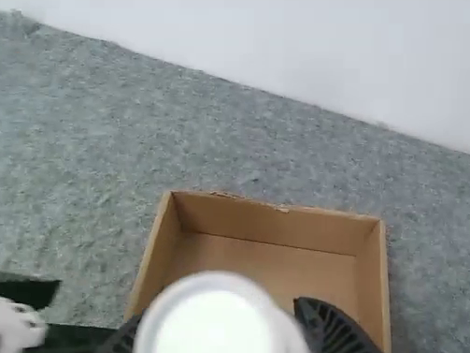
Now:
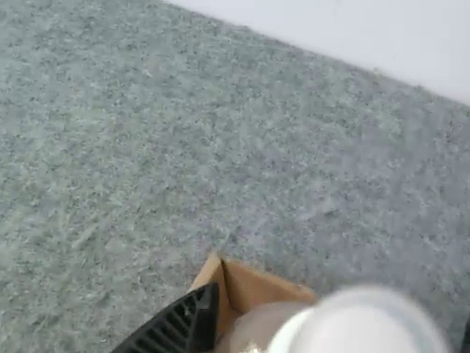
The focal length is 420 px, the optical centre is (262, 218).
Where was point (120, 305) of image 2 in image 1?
[129, 234]
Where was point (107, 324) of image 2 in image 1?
[123, 245]
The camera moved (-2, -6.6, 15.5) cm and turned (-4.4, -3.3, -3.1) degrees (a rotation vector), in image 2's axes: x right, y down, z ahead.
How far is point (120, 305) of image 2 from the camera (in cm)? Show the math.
In image 1: (129, 234)
Lens distortion: small
Without the rotation = (129, 234) rotated by (4.4, 3.3, 3.1) degrees = (155, 195)
Shift in y = 195 - 305 = -110 px
Pixels from centre = 195 - 218 = -23 px
Depth = (focal length · move down - pixels from centre · move ahead) / shift = (420 · (-6.6) - (-23) · 15.5) / (-110) = (-2772 - (-356.5)) / (-110) = -2415.5 / (-110) = 22.0 cm
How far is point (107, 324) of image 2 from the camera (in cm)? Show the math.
In image 1: (123, 245)
Lens distortion: small
Without the rotation = (123, 245) rotated by (4.4, 3.3, 3.1) degrees = (149, 206)
Shift in y = 206 - 324 = -118 px
Pixels from centre = 206 - 218 = -12 px
Depth = (focal length · move down - pixels from centre · move ahead) / shift = (420 · (-6.6) - (-12) · 15.5) / (-118) = (-2772 - (-186)) / (-118) = -2586 / (-118) = 21.9 cm
